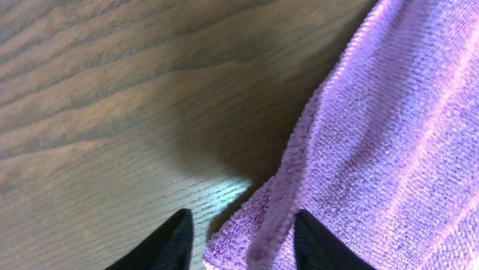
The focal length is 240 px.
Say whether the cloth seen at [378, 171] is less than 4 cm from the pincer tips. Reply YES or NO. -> NO
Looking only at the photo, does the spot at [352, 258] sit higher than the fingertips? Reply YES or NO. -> NO
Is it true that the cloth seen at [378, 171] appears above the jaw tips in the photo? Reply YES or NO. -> YES
